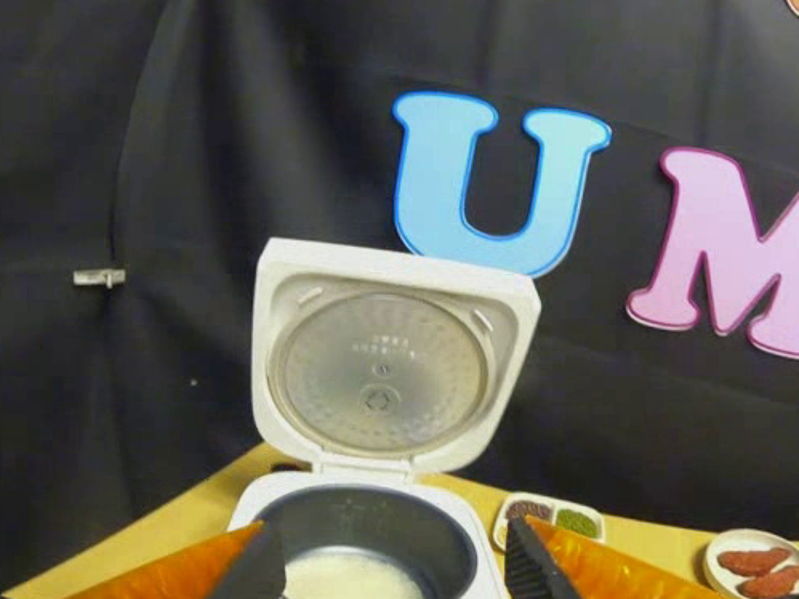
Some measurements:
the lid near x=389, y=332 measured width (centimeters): 24
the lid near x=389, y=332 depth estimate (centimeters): 44
